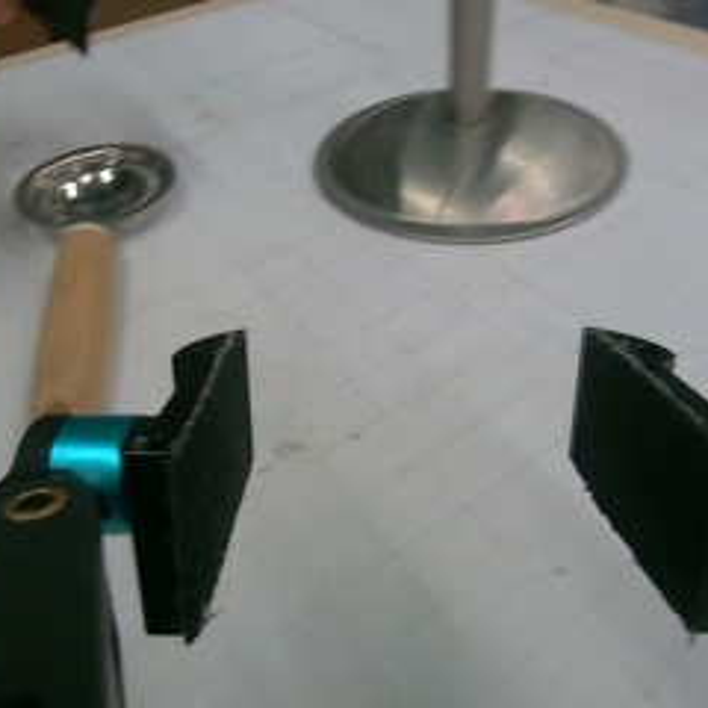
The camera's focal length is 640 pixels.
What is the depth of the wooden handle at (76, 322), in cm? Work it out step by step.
Actual span ~ 2.2 cm
Edge pixels: (44, 318), (111, 327)
Apparent span = sqrt((111 - 44)**2 + (327 - 318)**2) = 68 px
Depth = focal length * actual span / apparent span = 640 * 2.2 / 68 = 20.7 cm
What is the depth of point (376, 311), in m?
0.237
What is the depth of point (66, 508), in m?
0.064
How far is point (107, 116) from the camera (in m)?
0.380
